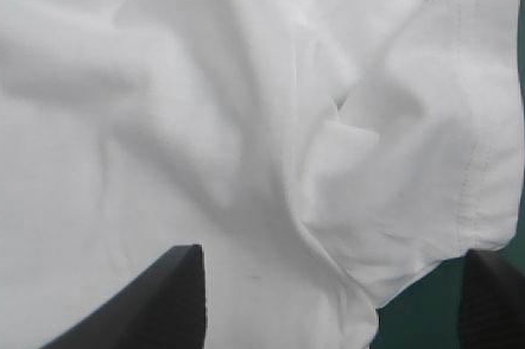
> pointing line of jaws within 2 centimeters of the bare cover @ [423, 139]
No.
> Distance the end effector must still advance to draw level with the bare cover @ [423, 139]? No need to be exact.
4 inches.
